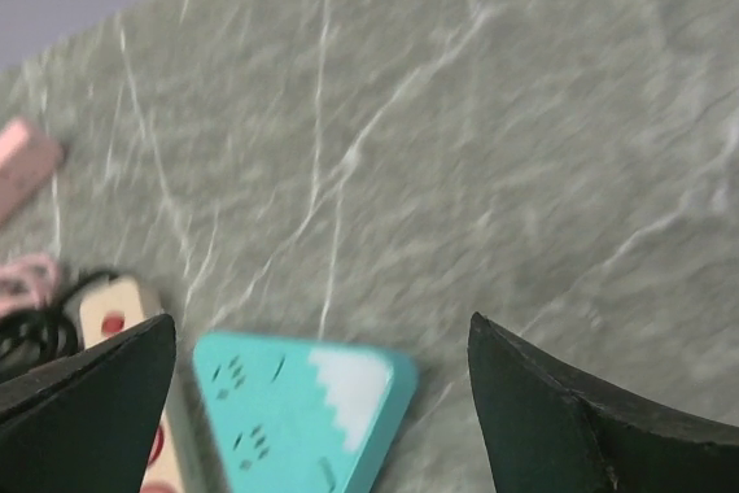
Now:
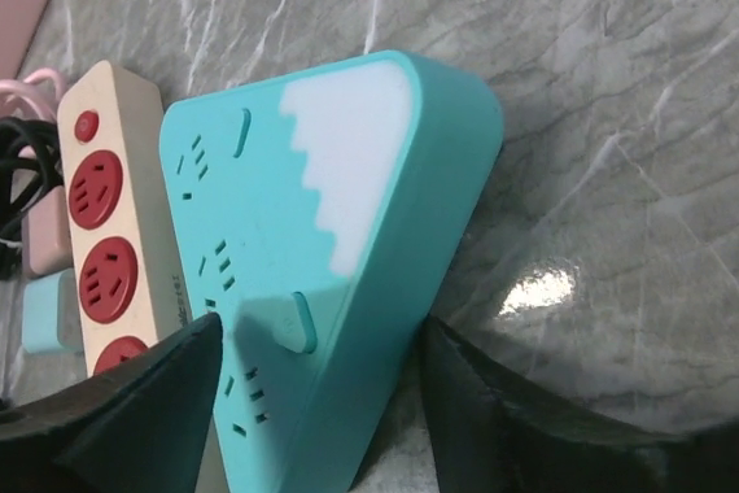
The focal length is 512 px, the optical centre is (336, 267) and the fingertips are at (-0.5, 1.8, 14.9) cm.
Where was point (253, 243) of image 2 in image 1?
[285, 431]
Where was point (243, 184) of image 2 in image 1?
[277, 396]
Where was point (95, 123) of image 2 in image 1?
[120, 323]
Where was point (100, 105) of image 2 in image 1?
[125, 309]
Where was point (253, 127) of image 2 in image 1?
[285, 366]
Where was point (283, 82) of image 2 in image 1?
[307, 344]
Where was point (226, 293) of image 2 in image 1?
[261, 458]
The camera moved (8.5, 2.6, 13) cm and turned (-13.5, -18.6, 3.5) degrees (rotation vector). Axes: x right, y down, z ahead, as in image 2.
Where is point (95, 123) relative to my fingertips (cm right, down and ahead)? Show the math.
Match in image 1: (120, 323)
Lens distortion: small
Corrected for the turn = (120, 323) rotated by (13.5, 18.6, -3.5) degrees = (298, 208)
Shift in x = 298 - 95 = 203 px
Pixels from centre = 298 - 336 = -38 px
Depth = (focal length · move right - pixels from centre · move ahead) / shift = (512 · 8.5 - (-38) · 13) / 203 = (4352 - (-494)) / 203 = 4846 / 203 = 23.9 cm
Right of the camera = (x - centre x) · depth / focal length = (95 - 336) · 23.9 / 512 = -11.2 cm
Down from the camera = (y - centre y) · depth / focal length = (123 - 267) · 23.9 / 512 = -6.7 cm
Offset = (right, down, depth) - fingertips = (-11.2, -6.7, 23.9) - (-0.5, 1.8, 14.9) = (-10.7, -8.5, 9.0) cm
Would the fingertips close on that exact spot? no
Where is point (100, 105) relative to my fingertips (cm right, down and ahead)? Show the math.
Match in image 1: (125, 309)
Lens distortion: small
Corrected for the turn = (125, 309) rotated by (13.5, 18.6, -3.5) degrees = (301, 195)
Shift in x = 301 - 100 = 201 px
Pixels from centre = 301 - 336 = -35 px
Depth = (focal length · move right - pixels from centre · move ahead) / shift = (512 · 8.5 - (-35) · 13) / 201 = (4352 - (-455)) / 201 = 4807 / 201 = 23.9 cm
Right of the camera = (x - centre x) · depth / focal length = (100 - 336) · 23.9 / 512 = -11.0 cm
Down from the camera = (y - centre y) · depth / focal length = (105 - 267) · 23.9 / 512 = -7.6 cm
Offset = (right, down, depth) - fingertips = (-11.0, -7.6, 23.9) - (-0.5, 1.8, 14.9) = (-10.5, -9.4, 9.0) cm
Would the fingertips close on that exact spot? no
